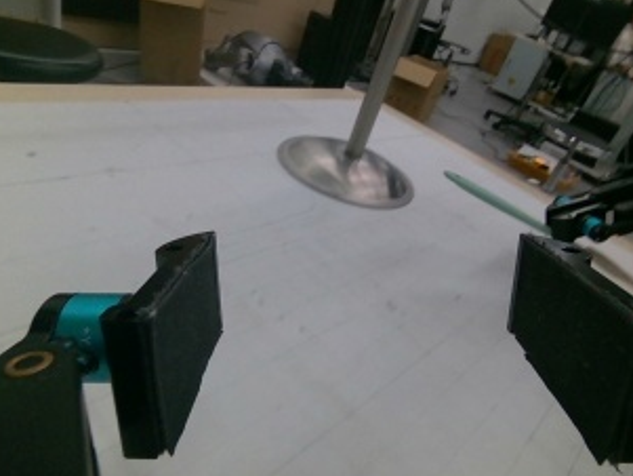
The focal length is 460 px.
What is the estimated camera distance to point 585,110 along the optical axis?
124.37 inches

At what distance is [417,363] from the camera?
273 mm

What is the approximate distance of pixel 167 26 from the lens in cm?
205.9

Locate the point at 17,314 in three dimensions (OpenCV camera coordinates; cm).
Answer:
(-14.4, 3.7, 22.0)

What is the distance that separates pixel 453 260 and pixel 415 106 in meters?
2.604

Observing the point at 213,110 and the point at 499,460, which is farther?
the point at 213,110

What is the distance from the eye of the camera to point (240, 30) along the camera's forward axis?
285.3 cm

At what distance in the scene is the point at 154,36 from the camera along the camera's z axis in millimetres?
2077

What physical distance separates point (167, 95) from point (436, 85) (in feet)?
8.489

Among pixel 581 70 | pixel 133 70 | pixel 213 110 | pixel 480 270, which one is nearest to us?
pixel 480 270

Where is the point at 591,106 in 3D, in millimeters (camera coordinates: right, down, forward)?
(2045, -976, 3348)

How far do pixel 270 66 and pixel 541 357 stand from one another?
8.472 feet

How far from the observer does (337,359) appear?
10.12 inches

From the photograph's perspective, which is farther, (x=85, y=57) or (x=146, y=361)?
(x=85, y=57)

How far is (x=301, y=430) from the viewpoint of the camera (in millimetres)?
213

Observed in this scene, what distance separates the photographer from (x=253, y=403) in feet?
0.714

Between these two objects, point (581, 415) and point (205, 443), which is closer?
point (581, 415)

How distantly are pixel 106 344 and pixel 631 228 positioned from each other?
0.370m

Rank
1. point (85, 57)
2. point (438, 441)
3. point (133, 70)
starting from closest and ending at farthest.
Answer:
point (438, 441) → point (85, 57) → point (133, 70)

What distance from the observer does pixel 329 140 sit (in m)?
0.517

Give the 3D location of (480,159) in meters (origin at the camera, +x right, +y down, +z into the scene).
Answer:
(0.241, -0.116, 0.668)

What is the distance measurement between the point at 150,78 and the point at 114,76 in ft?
0.521

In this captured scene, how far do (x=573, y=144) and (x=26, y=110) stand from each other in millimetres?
2019
